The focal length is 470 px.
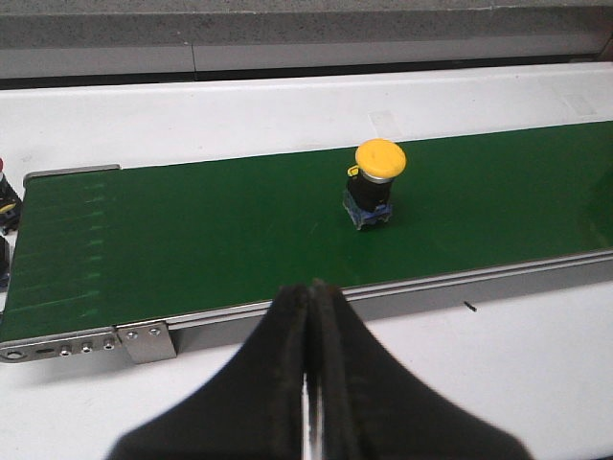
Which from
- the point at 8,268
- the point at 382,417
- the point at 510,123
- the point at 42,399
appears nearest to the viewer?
the point at 382,417

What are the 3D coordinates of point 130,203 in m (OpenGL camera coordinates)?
(-0.148, 0.004, -0.394)

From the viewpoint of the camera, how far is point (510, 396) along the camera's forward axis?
39.2 cm

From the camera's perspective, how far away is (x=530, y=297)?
1.475ft

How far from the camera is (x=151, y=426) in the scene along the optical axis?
6.2 centimetres

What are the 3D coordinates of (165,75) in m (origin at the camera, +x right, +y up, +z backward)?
(-0.177, 0.167, -0.590)

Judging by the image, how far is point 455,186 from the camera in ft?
1.427

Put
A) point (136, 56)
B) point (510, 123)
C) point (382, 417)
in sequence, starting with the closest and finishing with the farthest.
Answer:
point (382, 417) < point (136, 56) < point (510, 123)

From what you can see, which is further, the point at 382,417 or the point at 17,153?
the point at 17,153

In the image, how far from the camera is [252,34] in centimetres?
55.9

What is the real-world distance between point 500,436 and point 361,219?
0.324 m

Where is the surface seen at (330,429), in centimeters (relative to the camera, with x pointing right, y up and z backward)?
(0.4, -3.3, -7.1)

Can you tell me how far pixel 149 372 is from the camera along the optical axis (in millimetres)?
380

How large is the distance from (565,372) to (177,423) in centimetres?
43.4

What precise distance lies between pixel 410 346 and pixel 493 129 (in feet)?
1.040

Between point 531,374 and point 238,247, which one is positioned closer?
point 238,247

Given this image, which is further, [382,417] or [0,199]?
[0,199]

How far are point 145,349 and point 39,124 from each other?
1.026ft

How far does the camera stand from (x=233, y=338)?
40.3 centimetres

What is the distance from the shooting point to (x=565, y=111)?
2.042 ft

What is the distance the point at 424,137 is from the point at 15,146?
45.9 cm

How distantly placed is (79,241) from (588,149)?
0.480 m

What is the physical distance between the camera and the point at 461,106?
0.611 m
